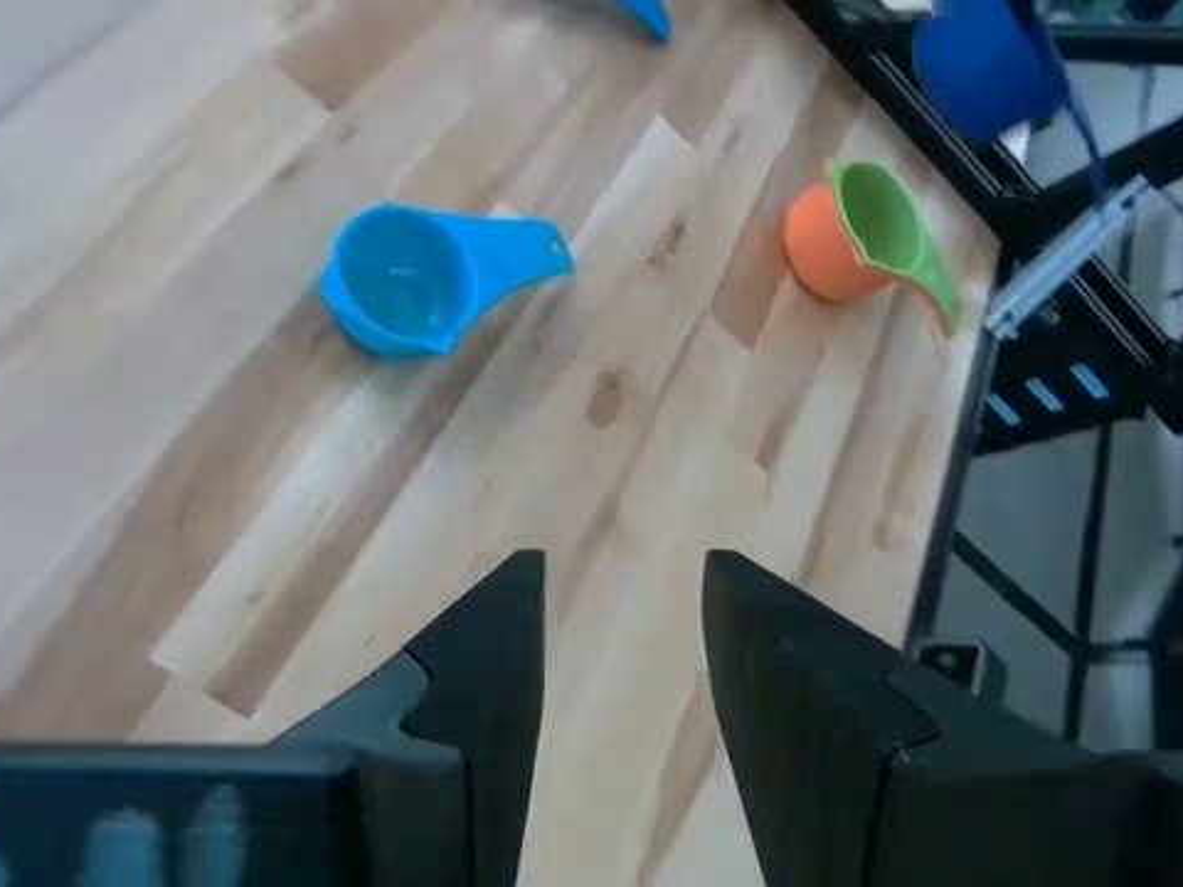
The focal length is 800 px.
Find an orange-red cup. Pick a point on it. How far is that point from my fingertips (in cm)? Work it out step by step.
Where the fingertips would meet: pixel (636, 589), depth ≈ 11.0 cm
Orange-red cup: pixel (829, 237), depth ≈ 50.3 cm
Ahead = object depth − fingertip depth = 50.3 − 11.0 = 39.3 cm
Right of the fingertips ≈ 15.8 cm
Down from the fingertips ≈ -15.3 cm
Total distance = √(ahead² + right² + down²) = √(39.3² + 15.8² + (-15.3)²) = 45.0 cm
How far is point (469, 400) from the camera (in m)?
0.390
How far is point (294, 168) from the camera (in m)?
0.375
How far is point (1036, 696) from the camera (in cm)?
193.9
